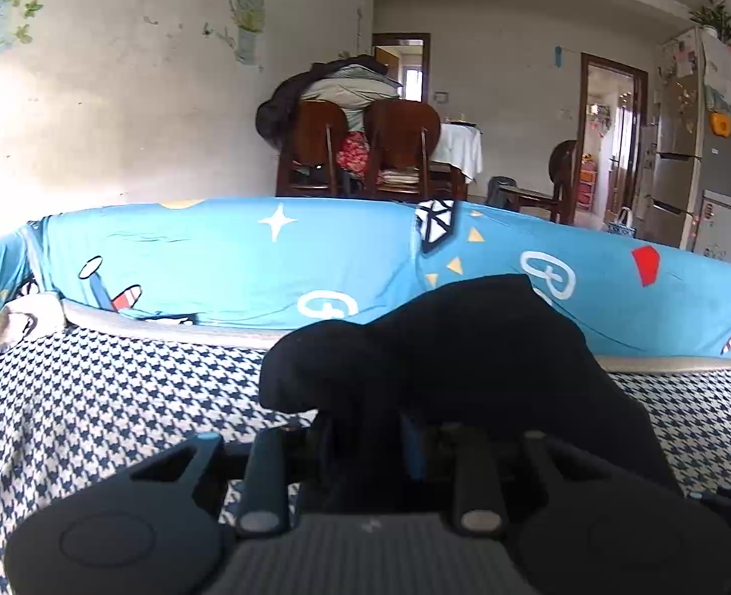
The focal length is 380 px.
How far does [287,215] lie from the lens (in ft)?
1.52

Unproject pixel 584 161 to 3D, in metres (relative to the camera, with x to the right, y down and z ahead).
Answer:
(2.368, -1.527, 3.413)

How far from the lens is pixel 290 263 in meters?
0.47

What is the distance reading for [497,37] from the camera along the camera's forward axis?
10.504 feet

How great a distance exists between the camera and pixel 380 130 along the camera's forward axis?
5.206ft

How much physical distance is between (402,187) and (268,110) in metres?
0.73

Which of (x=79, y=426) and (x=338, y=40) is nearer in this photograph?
(x=79, y=426)

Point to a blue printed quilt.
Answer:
[261,267]

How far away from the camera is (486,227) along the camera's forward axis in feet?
1.47

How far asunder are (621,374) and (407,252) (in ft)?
1.05

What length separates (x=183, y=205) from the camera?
48.1 cm

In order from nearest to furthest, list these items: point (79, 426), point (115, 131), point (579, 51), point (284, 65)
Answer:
point (79, 426), point (115, 131), point (284, 65), point (579, 51)

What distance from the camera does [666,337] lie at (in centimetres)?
43.9

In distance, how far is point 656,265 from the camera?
0.43 m

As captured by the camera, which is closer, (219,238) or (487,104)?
(219,238)

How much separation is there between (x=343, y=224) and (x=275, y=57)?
1670mm

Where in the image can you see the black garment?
[453, 348]

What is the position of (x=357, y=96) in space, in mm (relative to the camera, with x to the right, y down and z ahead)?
(-36, -897, 1510)

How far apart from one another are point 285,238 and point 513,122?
3.92m

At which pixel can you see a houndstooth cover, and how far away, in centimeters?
(110, 388), 35.1 centimeters
